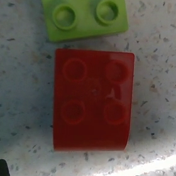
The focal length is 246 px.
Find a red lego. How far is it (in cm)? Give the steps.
Position in the image: (93, 99)
Opposite edges: (89, 149), (95, 51)
Size in pixels = sqrt((95 - 89)^2 + (149 - 51)^2) = 98 px
Actual size ≈ 4.2 cm
Distance from the camera = focal length * actual size / size in pixels = 246 * 4.2 / 98 = 10.5 cm
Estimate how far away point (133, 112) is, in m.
0.122
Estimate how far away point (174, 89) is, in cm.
12.4
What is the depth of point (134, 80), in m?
0.120
